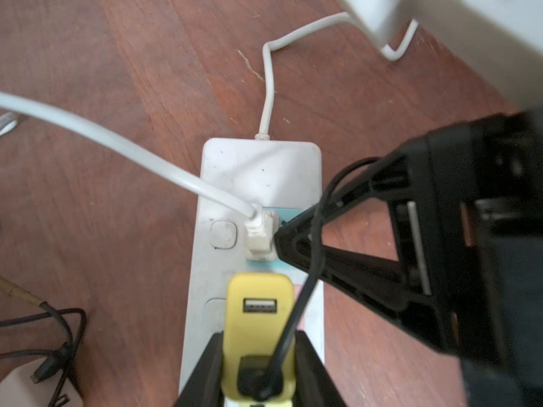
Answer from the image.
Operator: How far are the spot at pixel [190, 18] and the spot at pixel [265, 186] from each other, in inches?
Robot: About 6.8 in.
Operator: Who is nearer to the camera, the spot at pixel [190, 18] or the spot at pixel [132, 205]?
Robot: The spot at pixel [132, 205] is the nearer one.
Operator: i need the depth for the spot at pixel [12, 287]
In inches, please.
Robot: About 6.0 in from the camera.
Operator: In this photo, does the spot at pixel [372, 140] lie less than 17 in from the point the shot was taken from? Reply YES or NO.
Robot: YES
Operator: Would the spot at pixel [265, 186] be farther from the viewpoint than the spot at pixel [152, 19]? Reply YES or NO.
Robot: NO
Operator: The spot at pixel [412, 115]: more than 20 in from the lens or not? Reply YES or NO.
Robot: NO
